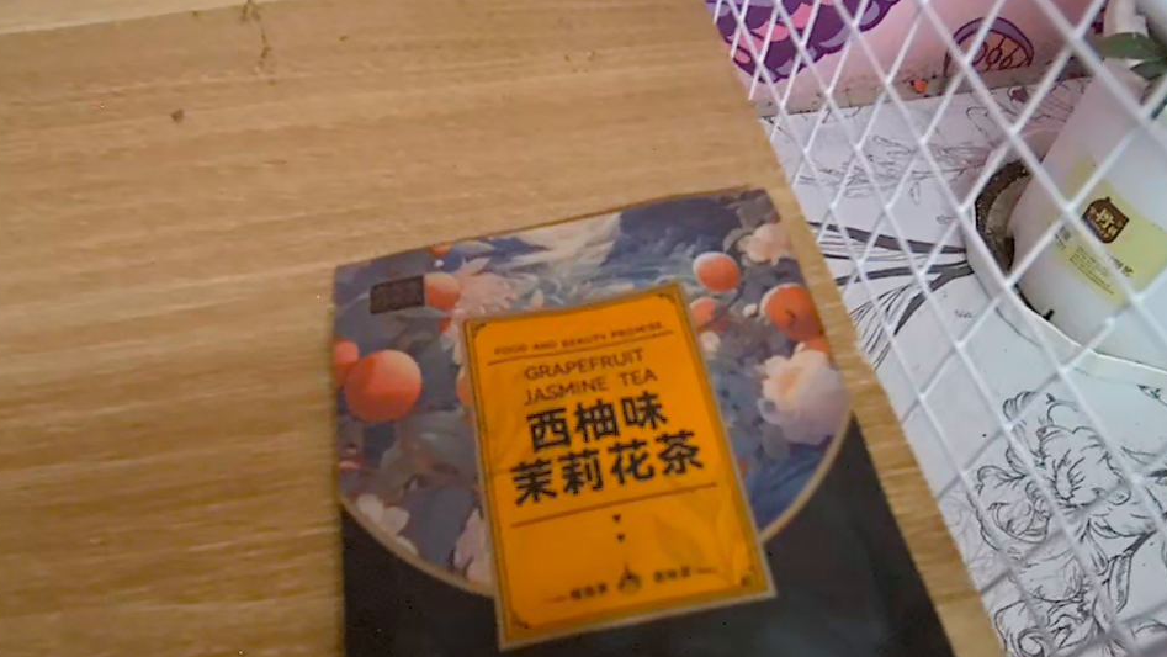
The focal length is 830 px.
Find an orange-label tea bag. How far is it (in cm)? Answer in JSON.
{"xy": [622, 529], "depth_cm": 11.9}
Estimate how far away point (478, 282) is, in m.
0.145
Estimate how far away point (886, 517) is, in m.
0.120
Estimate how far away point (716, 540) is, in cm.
11.8
